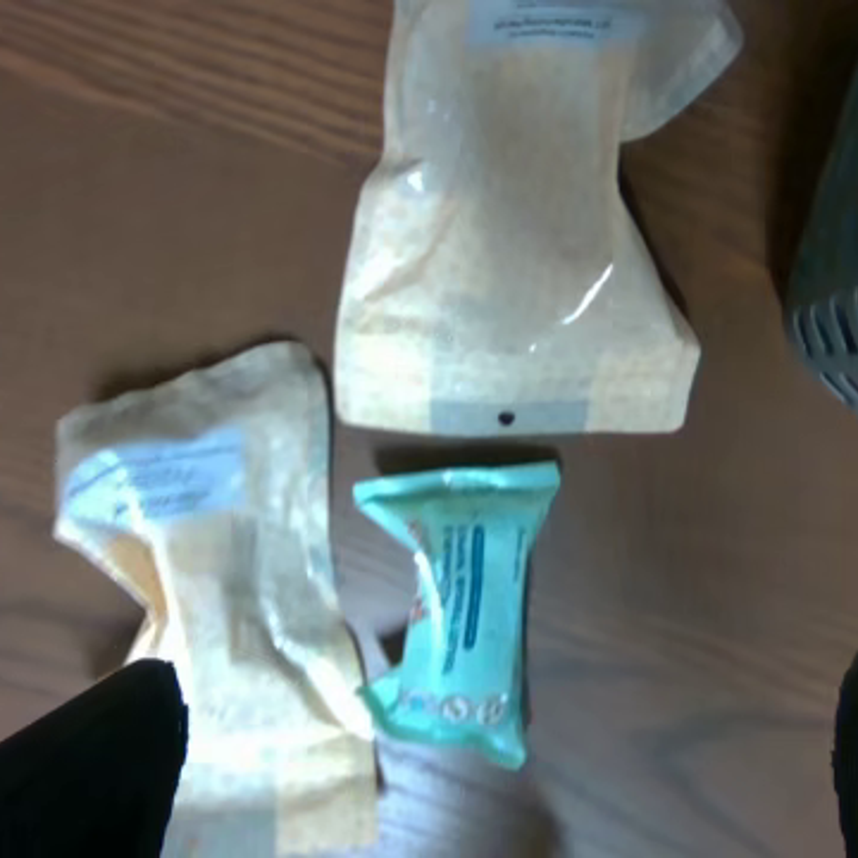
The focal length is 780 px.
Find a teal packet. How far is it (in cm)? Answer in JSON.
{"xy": [463, 513], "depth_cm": 31.7}
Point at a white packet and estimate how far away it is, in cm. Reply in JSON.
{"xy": [515, 334], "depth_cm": 31.6}
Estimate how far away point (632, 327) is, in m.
0.309
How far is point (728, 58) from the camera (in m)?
0.316
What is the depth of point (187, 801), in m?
0.339
